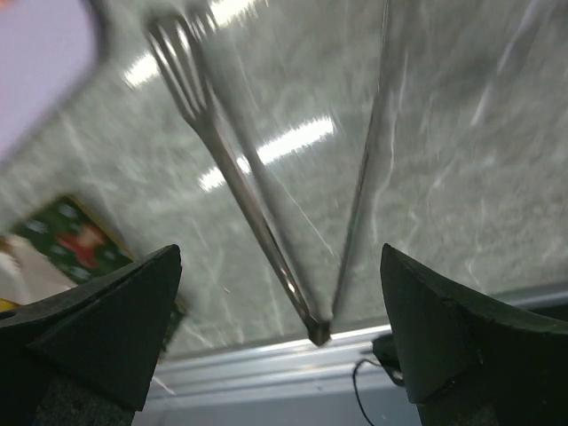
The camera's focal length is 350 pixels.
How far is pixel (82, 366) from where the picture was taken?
3.2 in
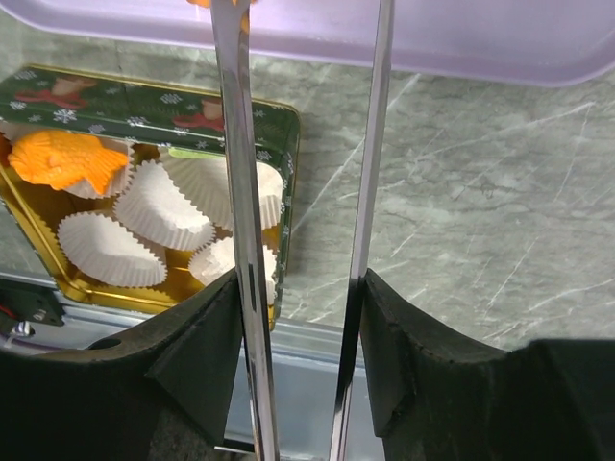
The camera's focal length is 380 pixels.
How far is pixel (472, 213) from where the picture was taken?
10.1 in
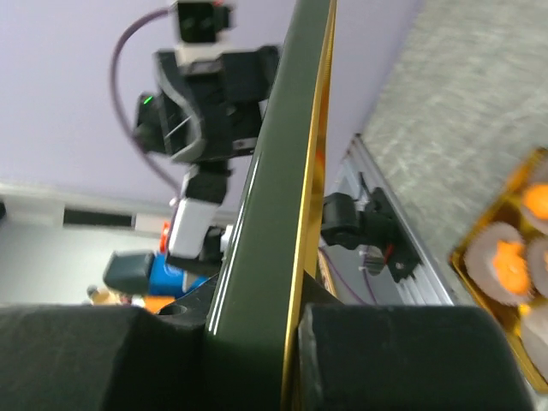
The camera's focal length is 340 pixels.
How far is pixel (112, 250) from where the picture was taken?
120.5 in
